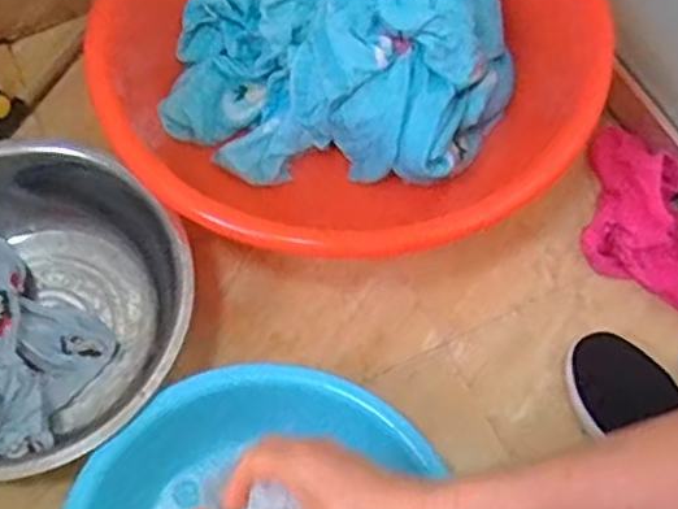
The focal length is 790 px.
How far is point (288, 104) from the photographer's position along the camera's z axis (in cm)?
87.1

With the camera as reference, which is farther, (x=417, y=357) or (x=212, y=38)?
(x=212, y=38)

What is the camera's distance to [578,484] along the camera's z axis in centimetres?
36.8

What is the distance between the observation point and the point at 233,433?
28.07 inches

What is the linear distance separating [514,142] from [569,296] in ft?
0.61

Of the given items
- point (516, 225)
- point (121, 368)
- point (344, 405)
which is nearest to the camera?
point (344, 405)

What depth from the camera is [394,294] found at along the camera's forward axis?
0.86 metres

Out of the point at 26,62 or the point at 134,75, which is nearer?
the point at 134,75

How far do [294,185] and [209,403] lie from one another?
0.30m

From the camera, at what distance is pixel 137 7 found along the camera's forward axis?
91.7cm

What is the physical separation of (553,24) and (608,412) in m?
0.42

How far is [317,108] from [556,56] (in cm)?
27.3

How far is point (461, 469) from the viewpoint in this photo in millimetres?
813

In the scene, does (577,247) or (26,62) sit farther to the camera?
(26,62)

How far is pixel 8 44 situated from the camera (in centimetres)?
100.6

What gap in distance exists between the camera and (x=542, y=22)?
911mm

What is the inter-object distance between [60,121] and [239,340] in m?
0.41

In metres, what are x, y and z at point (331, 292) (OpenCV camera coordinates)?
(-0.008, 0.041, 0.854)

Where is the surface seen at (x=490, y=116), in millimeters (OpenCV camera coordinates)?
(172, -158, 919)

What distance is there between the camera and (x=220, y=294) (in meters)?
0.85

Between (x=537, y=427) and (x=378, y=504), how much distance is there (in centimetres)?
44.0

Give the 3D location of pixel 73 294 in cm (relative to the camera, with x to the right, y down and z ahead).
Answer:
(-28.7, 4.3, 84.0)

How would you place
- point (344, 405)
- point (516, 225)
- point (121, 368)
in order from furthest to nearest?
point (516, 225) → point (121, 368) → point (344, 405)
